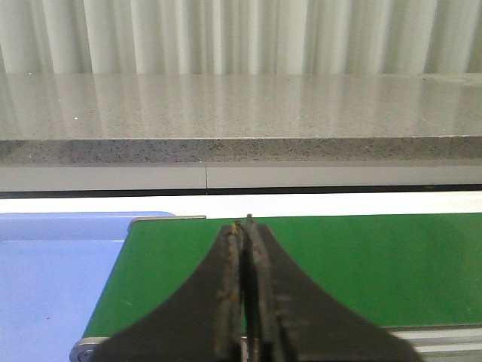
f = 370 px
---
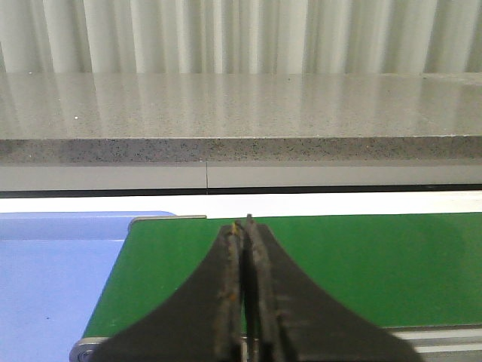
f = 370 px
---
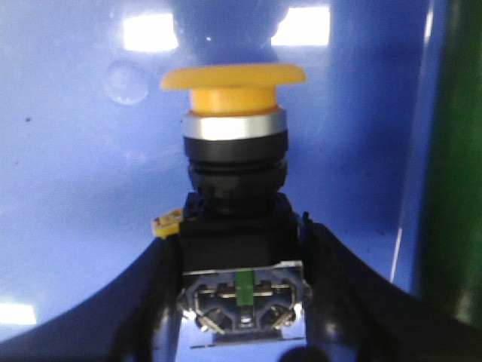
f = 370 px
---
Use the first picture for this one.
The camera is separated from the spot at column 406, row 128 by fifty-seven centimetres.
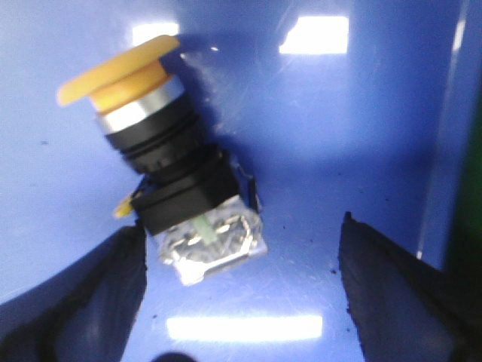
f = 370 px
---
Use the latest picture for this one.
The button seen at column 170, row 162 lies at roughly eleven centimetres from the camera.
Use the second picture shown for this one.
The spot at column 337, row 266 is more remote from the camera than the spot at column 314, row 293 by twenty-four centimetres.
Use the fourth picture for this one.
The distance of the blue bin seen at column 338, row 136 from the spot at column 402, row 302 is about seven centimetres.
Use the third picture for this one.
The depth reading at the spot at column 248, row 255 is ten centimetres.
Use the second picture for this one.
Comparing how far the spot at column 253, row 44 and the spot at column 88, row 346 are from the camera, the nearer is the spot at column 88, row 346.
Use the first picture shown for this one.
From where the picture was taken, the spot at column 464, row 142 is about fifty-five centimetres away.
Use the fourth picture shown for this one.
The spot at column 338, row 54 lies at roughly twelve centimetres from the camera.
